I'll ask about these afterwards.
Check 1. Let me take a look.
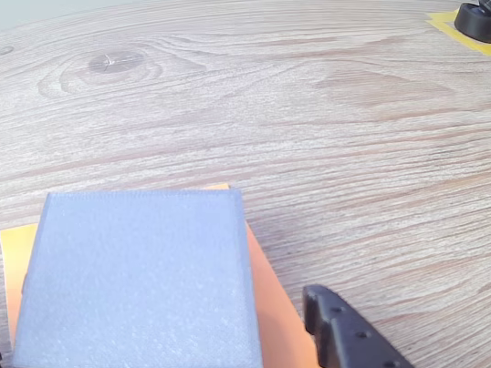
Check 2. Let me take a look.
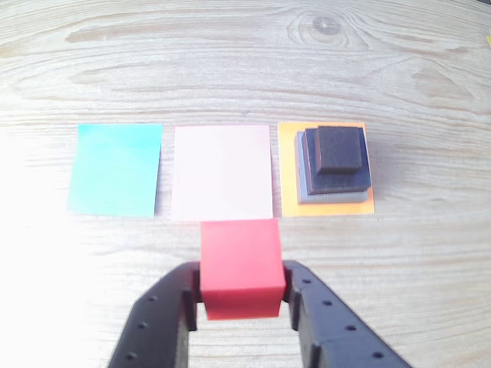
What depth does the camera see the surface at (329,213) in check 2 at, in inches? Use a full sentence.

Along the camera's viewing axis, the surface at (329,213) in check 2 is 12.2 inches out.

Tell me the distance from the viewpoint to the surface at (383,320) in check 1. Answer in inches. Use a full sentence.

The depth of the surface at (383,320) in check 1 is 6.7 inches.

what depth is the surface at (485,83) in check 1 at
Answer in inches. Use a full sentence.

Relative to the camera, the surface at (485,83) in check 1 sits at a depth of 13.6 inches.

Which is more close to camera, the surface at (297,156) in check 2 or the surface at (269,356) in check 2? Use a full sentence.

Of the surface at (269,356) in check 2 and the surface at (297,156) in check 2, the one nearer the lens is the surface at (269,356) in check 2.

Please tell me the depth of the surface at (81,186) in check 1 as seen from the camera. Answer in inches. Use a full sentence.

The camera's distance to the surface at (81,186) in check 1 comes out to 9.2 inches.

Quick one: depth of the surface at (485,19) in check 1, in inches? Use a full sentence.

From the look of it, the surface at (485,19) in check 1 is 16.3 inches from the camera.

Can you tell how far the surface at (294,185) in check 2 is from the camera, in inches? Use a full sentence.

Along the camera's viewing axis, the surface at (294,185) in check 2 is 12.5 inches out.

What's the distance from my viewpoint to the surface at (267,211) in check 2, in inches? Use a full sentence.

The z-distance from the camera to the surface at (267,211) in check 2 is 12.3 inches.

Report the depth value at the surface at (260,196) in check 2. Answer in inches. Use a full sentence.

Relative to the camera, the surface at (260,196) in check 2 sits at a depth of 12.5 inches.

